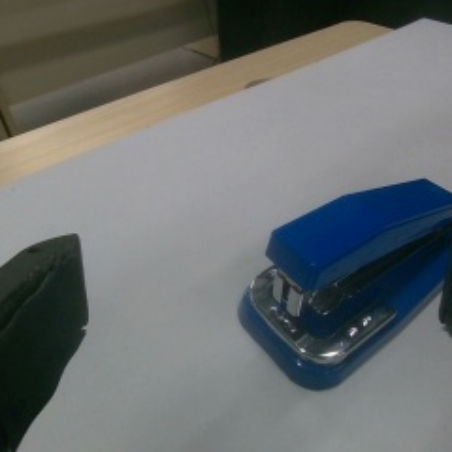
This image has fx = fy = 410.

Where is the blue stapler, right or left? right
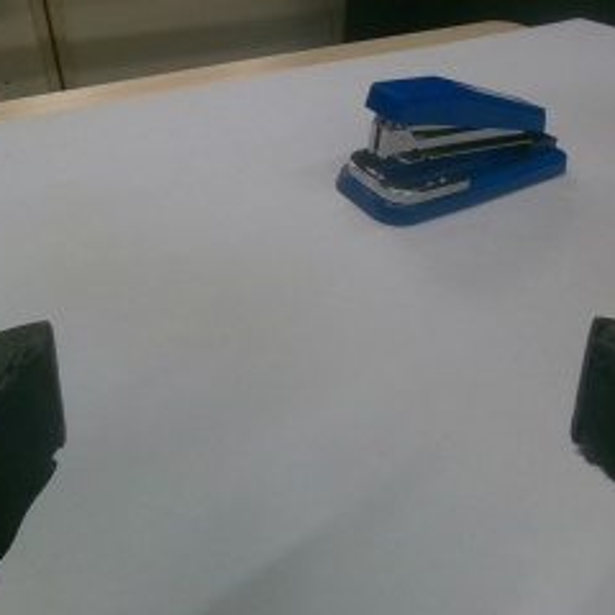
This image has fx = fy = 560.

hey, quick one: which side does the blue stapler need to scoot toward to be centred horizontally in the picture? left
